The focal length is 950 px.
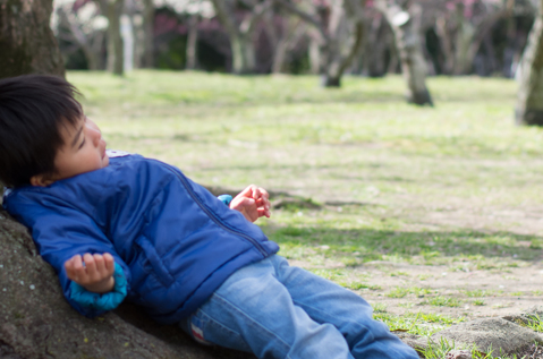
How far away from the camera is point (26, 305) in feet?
9.08

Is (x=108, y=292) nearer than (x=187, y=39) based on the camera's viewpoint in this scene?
Yes

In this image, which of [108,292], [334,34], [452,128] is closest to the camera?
[108,292]

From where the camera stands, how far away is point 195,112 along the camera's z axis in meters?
17.2

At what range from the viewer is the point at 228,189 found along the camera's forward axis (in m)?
7.96

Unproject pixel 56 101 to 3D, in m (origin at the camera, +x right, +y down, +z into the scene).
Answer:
(-0.68, -0.25, 2.98)

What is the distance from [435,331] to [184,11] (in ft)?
139

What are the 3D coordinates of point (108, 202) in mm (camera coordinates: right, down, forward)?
(-523, 72, 3027)

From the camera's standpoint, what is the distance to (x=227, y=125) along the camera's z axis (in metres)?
15.2

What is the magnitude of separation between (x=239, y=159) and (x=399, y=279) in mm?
5774

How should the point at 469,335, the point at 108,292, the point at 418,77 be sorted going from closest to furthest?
1. the point at 108,292
2. the point at 469,335
3. the point at 418,77

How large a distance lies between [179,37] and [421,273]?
4283 cm

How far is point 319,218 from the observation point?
7.77 metres

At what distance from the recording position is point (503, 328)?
394 centimetres

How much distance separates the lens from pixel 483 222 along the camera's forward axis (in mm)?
7840

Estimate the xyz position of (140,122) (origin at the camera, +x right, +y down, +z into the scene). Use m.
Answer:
(-2.08, -0.90, 14.91)

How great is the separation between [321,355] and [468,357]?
931mm

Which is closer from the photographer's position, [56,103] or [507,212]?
[56,103]

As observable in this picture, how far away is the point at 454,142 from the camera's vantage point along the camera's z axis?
1354cm

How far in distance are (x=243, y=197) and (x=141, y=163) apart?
50cm

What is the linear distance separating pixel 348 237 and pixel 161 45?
4186 cm

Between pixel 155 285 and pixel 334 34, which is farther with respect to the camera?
pixel 334 34

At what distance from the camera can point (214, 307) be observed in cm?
293
